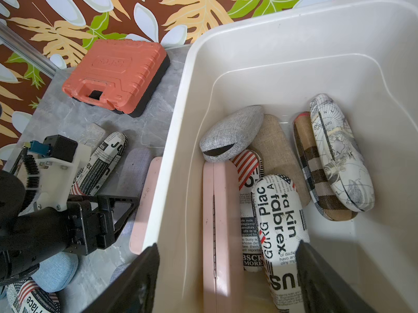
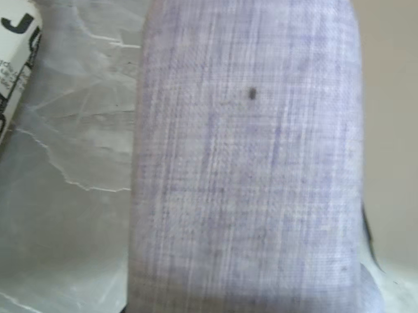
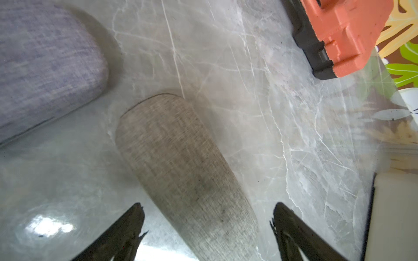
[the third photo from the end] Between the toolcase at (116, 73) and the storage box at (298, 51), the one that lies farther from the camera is the toolcase.
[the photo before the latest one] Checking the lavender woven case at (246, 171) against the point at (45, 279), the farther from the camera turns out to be the point at (45, 279).
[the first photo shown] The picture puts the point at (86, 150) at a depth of 27 centimeters.
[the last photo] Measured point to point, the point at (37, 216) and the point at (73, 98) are 8 centimeters apart.
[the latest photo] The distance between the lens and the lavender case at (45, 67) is 8 centimeters.
